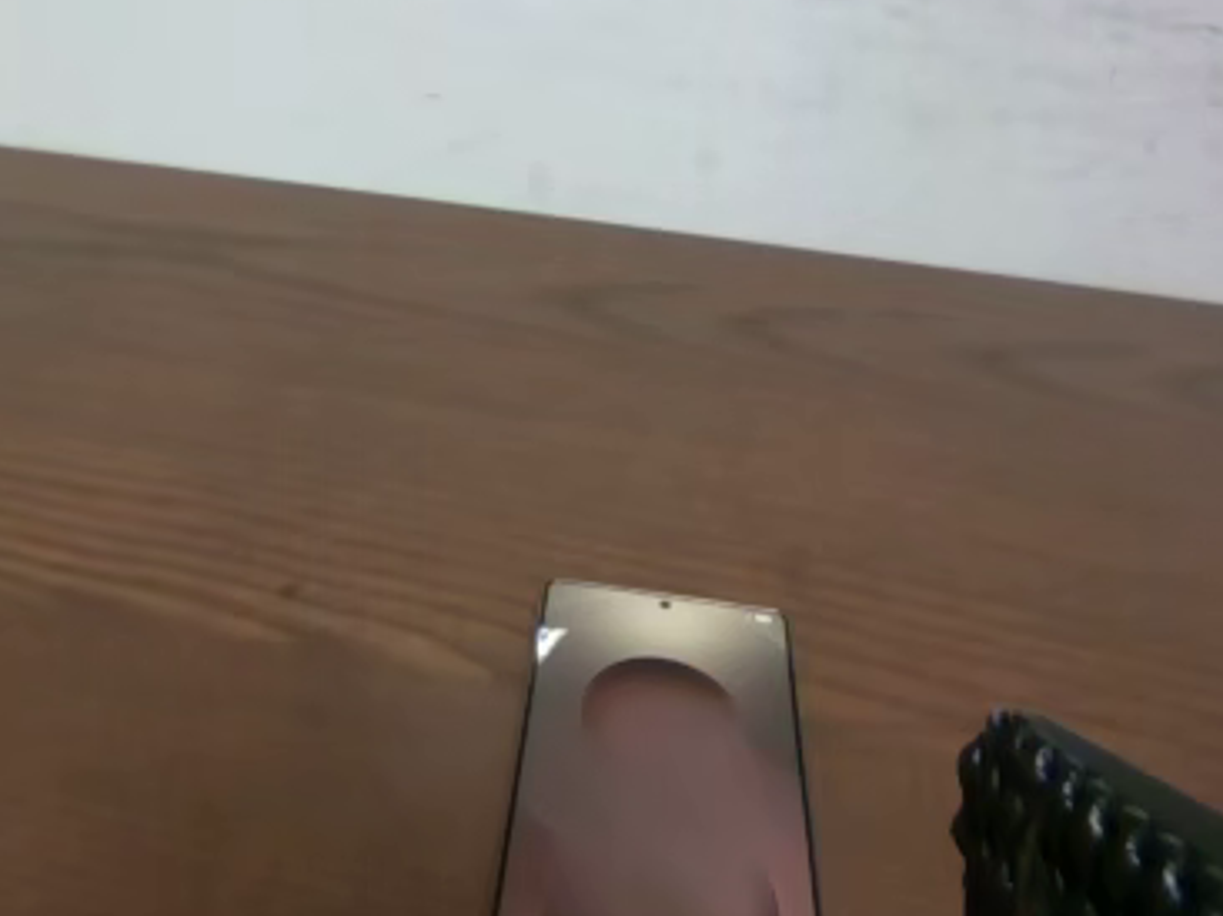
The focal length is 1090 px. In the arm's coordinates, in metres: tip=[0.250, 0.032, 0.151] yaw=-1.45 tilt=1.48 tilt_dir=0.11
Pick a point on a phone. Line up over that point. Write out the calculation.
Phone: pixel (659, 900)
Spot straight below the gripper: below the picture
Gap right in the picture ≈ 0.060 m
Gap up in the picture ≈ 0.089 m
Picture right, in the arm's axes = (cos(yaw), sin(yaw)) = (cos(-1.45), sin(-1.45)) = (0.121, -0.993)
Picture up, in the arm's axes = (-sin(yaw), cos(yaw)) = (0.993, 0.121)
Move = gap right × picture right + gap up × picture up = 0.060 × (0.121, -0.993) + 0.089 × (0.993, 0.121) = (0.096, -0.049) m
Target = tip + move = (0.250, 0.032) + (0.096, -0.049) = (0.346, -0.017) m
Distance to move = √(0.096² + (-0.049)²) = 0.108 m
Lined up before moving (within 0.02 m)? 0.108 ≥ 0.02, so no
